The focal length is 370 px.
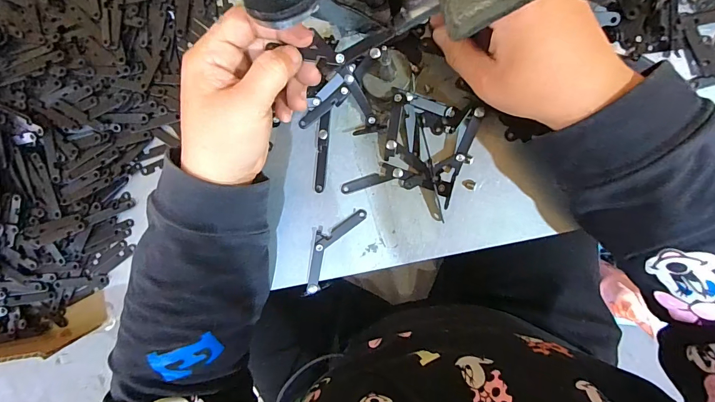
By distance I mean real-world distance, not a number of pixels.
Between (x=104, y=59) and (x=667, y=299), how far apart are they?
0.480m

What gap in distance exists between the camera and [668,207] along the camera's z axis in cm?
22.1

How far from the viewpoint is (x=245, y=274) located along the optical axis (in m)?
0.284

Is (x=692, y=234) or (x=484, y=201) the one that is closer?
(x=692, y=234)

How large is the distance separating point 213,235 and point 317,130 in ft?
0.401

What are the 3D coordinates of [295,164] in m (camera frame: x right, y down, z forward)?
(-0.054, -0.032, 0.318)

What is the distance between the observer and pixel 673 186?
218 mm

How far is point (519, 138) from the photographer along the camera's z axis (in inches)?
11.54

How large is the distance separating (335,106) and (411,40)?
0.262 feet

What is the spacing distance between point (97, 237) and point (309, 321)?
0.271m

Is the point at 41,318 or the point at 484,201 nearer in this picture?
the point at 484,201

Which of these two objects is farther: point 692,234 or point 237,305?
point 237,305

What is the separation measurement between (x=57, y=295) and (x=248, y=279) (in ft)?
0.681

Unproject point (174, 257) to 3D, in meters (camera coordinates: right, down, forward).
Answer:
(-0.123, 0.038, 0.247)

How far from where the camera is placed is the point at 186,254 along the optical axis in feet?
0.815

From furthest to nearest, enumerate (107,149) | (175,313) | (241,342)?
(107,149)
(241,342)
(175,313)

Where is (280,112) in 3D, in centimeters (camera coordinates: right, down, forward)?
(-5.4, -6.2, 25.7)

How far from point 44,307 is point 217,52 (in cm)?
31.0

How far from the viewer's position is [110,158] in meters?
0.331

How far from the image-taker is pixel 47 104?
0.329 m

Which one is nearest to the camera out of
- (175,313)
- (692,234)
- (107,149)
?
(692,234)

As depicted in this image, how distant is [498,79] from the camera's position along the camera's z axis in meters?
0.231

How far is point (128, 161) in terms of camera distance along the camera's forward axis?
0.334m
